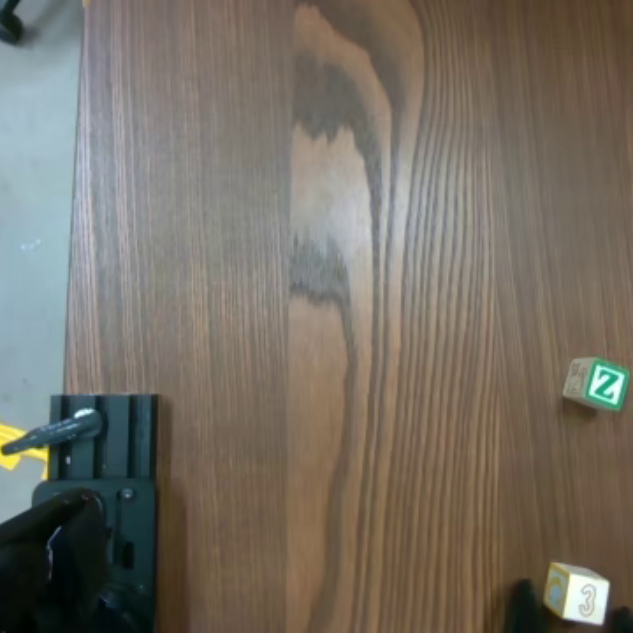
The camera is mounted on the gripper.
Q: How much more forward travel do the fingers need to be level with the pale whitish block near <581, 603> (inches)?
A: About 6.6 in along the axis.
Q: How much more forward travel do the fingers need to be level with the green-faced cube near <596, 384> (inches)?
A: About 10.5 in along the axis.
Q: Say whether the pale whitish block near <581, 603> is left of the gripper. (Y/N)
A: N
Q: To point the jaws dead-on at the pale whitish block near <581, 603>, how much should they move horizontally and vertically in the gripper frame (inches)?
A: It's 4.9 in to the right and 9.6 in down in the gripper's frame.
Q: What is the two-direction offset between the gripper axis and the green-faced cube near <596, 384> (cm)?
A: The in-plane displacement from the gripper axis to the green-faced cube near <596, 384> amounts to 15.1 cm to the right and 14.4 cm down.
